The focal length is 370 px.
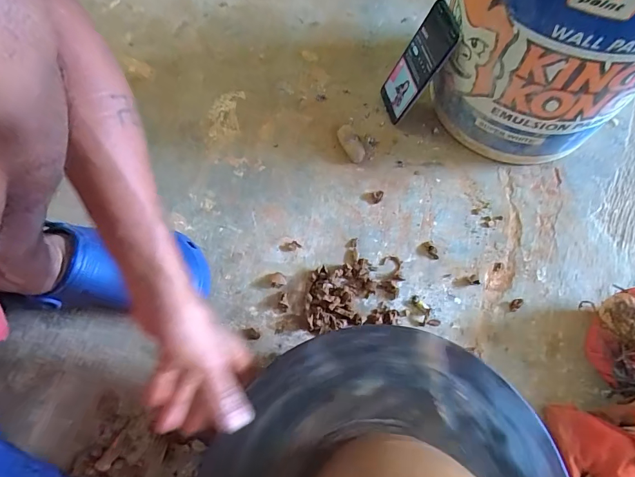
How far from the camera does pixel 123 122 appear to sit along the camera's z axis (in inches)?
12.73

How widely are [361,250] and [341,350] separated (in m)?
0.17

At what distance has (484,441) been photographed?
34.5cm

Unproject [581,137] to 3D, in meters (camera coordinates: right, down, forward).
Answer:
(0.362, -0.139, 0.490)

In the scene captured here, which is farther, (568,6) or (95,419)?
(95,419)

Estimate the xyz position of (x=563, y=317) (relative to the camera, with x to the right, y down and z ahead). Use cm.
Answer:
(32.1, 10.3, 46.6)

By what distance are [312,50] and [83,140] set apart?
1.462 ft

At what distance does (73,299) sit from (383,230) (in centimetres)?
40.5

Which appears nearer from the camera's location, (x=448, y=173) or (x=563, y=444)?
(x=563, y=444)

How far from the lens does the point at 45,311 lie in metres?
0.50

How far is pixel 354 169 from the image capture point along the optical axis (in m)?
0.56

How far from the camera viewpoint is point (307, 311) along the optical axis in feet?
1.56

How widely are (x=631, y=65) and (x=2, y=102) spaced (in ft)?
1.66

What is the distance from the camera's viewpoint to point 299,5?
2.186 ft

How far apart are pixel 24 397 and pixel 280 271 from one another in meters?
0.33

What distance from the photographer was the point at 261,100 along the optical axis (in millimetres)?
610

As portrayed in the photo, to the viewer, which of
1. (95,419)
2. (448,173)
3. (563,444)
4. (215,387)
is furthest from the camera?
(448,173)

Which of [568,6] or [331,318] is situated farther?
[331,318]

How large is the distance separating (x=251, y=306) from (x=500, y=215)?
0.38 m

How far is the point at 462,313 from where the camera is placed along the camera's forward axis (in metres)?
0.48

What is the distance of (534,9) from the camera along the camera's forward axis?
0.35 m

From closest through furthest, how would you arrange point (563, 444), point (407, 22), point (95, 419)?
point (563, 444), point (95, 419), point (407, 22)

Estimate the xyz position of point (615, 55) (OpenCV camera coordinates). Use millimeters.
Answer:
(297, -183, 356)
